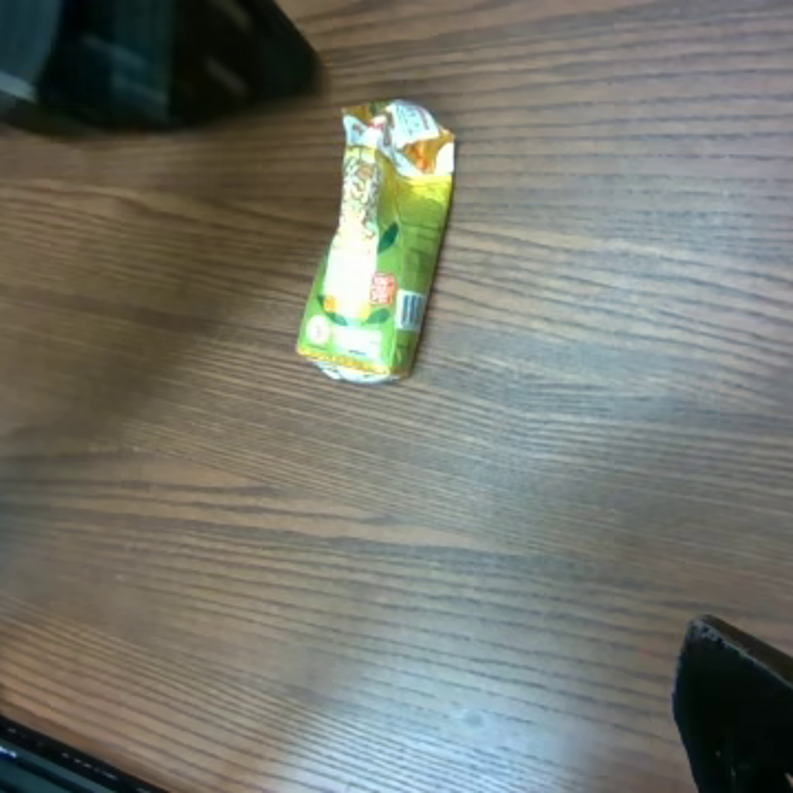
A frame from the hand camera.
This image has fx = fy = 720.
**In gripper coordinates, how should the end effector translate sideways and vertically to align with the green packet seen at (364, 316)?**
right 0.017 metres and down 0.041 metres

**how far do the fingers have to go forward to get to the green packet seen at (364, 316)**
about 0.265 metres

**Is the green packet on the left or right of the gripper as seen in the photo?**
right

